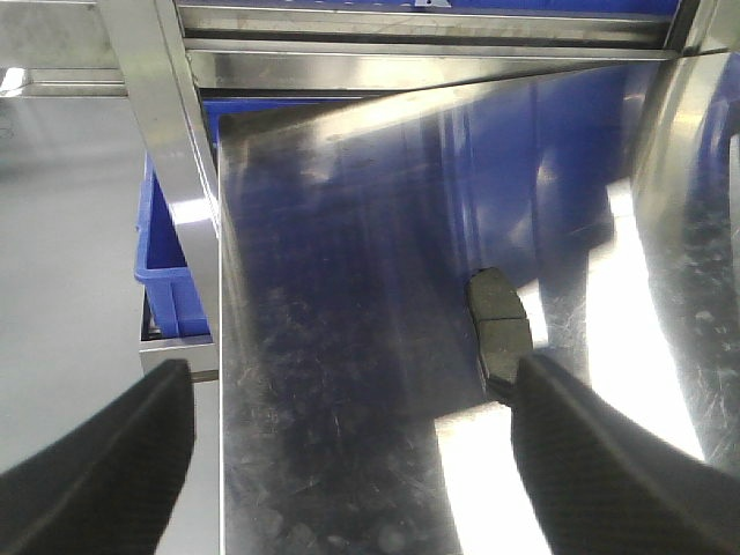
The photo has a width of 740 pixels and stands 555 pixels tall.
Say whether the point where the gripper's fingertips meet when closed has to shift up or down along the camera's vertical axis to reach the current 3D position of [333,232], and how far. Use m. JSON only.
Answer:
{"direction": "up", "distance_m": 0.046}

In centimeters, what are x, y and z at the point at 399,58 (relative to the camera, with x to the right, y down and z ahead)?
(4.6, -20.6, 60.9)

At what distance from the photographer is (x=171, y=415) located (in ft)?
0.34

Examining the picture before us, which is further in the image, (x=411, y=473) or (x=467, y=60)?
(x=467, y=60)

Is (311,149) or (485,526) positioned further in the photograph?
(311,149)

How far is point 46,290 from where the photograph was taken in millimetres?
1519

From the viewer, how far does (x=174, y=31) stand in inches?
20.77

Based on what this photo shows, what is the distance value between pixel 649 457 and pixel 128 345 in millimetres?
1383

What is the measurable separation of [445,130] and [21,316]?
52.15 inches

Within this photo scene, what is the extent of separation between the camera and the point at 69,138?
79.03 inches

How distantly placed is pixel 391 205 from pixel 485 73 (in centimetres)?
24.3

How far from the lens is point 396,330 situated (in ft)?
1.29

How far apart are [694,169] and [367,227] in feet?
0.98

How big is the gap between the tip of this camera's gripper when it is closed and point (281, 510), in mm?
220

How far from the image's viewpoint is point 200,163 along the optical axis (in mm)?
628

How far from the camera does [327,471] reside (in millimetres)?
323

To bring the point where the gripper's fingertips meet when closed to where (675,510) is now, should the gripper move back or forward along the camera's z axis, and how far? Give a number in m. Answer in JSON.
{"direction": "back", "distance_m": 0.053}

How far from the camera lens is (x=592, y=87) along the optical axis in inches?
24.69

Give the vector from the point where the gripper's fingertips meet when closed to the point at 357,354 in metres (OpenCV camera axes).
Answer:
(0.001, 0.038, 0.260)

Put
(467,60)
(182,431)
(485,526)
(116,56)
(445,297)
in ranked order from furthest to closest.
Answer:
(467,60) → (116,56) → (445,297) → (485,526) → (182,431)

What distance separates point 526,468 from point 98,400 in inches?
53.17

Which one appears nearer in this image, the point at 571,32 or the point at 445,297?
the point at 445,297

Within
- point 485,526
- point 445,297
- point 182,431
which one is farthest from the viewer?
point 445,297

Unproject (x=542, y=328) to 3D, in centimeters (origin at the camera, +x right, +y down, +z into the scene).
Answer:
(12.7, 5.2, 39.0)

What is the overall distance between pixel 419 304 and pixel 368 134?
22.8 centimetres

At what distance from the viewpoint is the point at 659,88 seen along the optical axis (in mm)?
622

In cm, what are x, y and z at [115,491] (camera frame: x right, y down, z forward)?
(-3.4, 3.4, 8.1)
